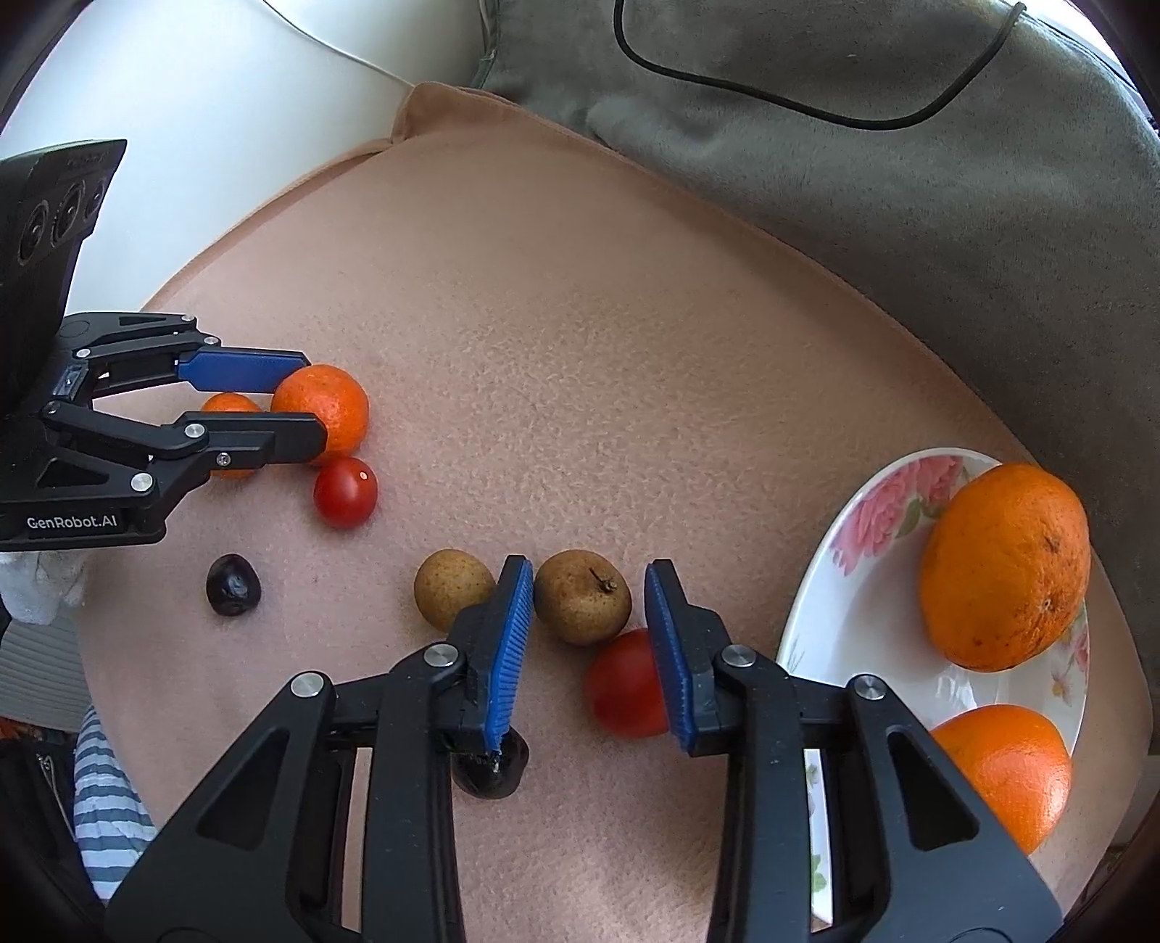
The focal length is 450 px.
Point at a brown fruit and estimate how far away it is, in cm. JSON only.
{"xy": [581, 594], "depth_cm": 11.4}
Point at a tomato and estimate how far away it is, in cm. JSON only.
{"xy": [622, 682], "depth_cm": 10.5}
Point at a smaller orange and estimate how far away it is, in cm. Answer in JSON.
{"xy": [324, 391], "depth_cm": 14.3}
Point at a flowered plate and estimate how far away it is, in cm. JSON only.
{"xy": [855, 616], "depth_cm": 11.8}
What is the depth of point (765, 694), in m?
0.07
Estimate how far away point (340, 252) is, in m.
0.21
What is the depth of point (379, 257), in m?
0.21
